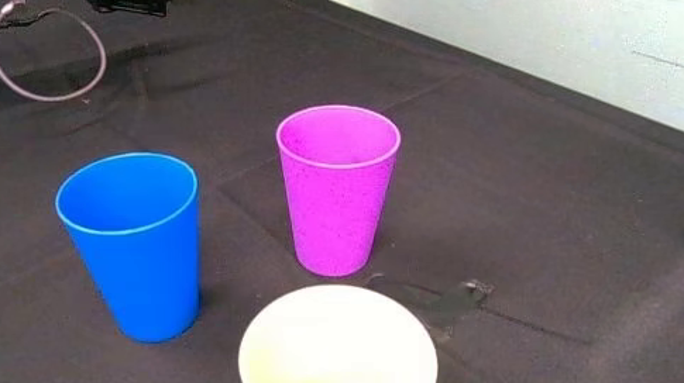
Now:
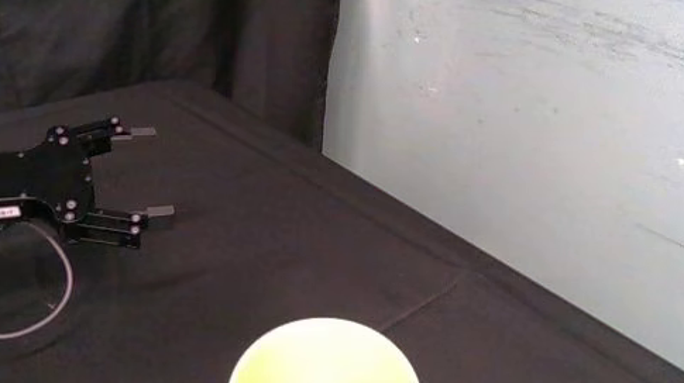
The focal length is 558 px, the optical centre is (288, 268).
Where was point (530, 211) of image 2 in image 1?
[531, 59]
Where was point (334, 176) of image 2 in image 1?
[340, 12]
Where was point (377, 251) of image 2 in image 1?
[382, 59]
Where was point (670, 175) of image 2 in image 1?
out of view
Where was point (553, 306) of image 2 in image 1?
[547, 87]
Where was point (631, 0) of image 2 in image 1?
out of view
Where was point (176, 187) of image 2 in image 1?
[191, 25]
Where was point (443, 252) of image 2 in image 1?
[444, 57]
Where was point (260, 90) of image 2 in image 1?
out of view
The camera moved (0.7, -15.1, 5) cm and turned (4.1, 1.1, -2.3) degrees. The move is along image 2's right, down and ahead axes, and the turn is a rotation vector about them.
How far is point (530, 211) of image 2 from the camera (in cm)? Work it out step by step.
Same point in image 1: (531, 59)
Lens distortion: small
Without the rotation = (531, 59) rotated by (-4.1, -1.1, 2.3) degrees = (520, 114)
Shift in y = 114 - 211 = -97 px
Pixels from centre = 114 - 268 = -154 px
Depth = (focal length · move down - pixels from centre · move ahead) / shift = (558 · (-15.1) - (-154) · 5) / (-97) = (-8425.8 - (-770)) / (-97) = -7655.8 / (-97) = 78.9 cm
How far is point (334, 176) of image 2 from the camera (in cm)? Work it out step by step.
Same point in image 1: (340, 12)
Lens distortion: small
Without the rotation = (340, 12) rotated by (-4.1, -1.1, 2.3) degrees = (337, 61)
Shift in y = 61 - 176 = -115 px
Pixels from centre = 61 - 268 = -207 px
Depth = (focal length · move down - pixels from centre · move ahead) / shift = (558 · (-15.1) - (-207) · 5) / (-115) = (-8425.8 - (-1035)) / (-115) = -7390.8 / (-115) = 64.3 cm
